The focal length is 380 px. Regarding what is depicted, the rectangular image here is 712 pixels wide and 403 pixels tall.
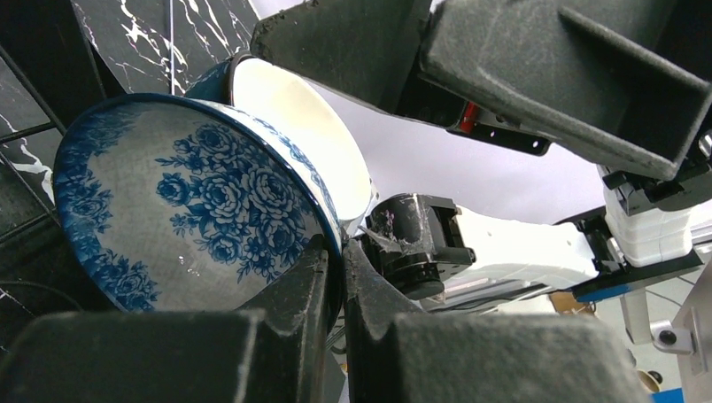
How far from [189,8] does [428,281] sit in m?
0.345

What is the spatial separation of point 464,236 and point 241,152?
0.817 feet

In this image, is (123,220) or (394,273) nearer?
(123,220)

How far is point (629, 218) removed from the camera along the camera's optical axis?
0.332 metres

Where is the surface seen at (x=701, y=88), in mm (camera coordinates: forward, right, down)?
(99, 88, -29)

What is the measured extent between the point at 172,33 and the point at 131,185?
24.4 cm

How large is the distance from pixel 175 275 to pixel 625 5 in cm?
17.9

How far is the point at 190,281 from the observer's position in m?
0.164

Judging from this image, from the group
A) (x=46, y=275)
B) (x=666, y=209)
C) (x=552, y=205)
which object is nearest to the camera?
(x=46, y=275)

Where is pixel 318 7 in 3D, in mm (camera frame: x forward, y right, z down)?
(147, -15, -75)

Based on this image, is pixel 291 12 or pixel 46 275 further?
pixel 46 275

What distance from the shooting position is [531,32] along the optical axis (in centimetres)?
8.0

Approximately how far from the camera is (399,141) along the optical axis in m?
0.609

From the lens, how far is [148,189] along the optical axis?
0.152 m

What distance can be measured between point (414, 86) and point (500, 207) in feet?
1.641

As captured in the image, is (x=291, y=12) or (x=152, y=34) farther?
(x=152, y=34)

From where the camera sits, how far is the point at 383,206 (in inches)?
13.39

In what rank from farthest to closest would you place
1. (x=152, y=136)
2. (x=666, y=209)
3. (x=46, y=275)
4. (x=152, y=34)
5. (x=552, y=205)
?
(x=552, y=205) > (x=152, y=34) > (x=666, y=209) > (x=46, y=275) > (x=152, y=136)

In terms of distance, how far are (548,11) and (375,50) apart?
0.098 metres

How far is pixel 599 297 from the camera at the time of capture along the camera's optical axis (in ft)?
1.487

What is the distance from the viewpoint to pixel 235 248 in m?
0.164

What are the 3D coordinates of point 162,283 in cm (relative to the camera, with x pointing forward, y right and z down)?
(16.2, -8.4, 3.6)

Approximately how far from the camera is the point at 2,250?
0.539ft
